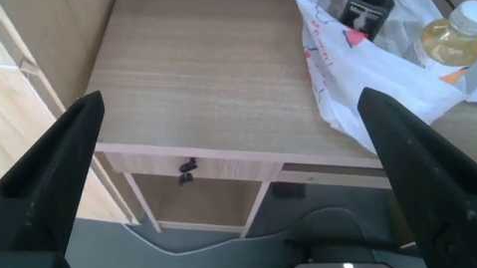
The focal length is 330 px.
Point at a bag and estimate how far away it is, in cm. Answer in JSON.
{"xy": [355, 64], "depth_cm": 41.7}
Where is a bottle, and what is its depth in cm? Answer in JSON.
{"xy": [448, 49], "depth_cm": 37.6}
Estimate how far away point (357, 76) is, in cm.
41.5
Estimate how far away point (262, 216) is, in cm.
111.0
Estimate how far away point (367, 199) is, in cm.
113.5
